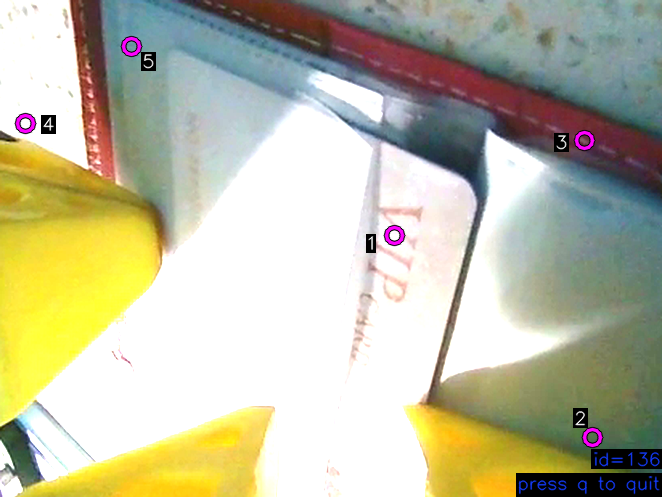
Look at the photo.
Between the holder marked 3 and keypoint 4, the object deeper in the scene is keypoint 4.
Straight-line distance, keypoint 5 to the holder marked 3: seventy-six millimetres.
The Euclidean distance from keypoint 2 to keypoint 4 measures one hundred forty-eight millimetres.
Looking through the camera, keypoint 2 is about seventy-six millimetres away.
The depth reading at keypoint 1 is seventy-nine millimetres.
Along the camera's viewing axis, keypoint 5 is one hundred four millimetres out.
